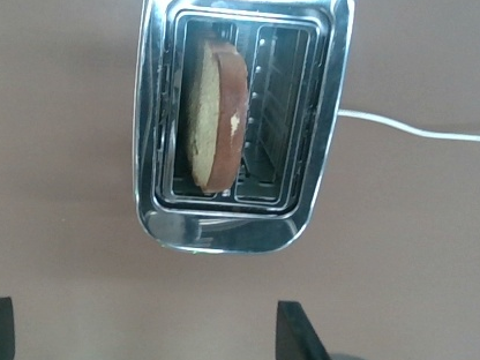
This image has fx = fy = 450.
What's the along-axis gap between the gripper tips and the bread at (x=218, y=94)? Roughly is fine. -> 14 cm
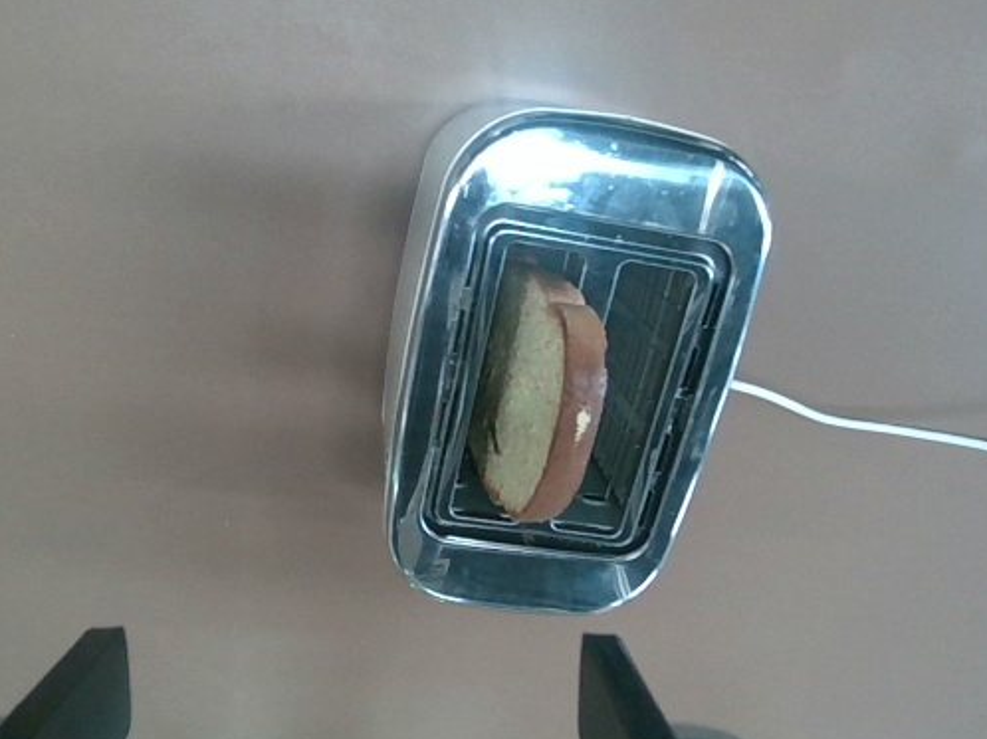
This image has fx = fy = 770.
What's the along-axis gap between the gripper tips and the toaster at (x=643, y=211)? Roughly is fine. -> 18 cm
